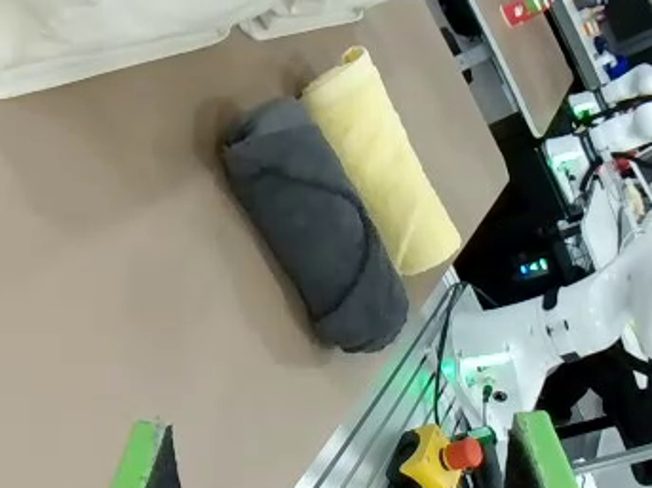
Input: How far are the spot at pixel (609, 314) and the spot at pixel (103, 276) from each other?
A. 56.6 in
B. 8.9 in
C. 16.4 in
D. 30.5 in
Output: D
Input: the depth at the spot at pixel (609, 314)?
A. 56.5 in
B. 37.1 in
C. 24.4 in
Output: B
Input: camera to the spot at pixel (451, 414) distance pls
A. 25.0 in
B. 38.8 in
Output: B
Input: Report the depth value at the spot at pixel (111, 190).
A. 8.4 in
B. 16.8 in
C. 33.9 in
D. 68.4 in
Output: B
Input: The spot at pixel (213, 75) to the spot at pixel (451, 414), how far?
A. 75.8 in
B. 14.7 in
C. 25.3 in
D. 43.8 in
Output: C
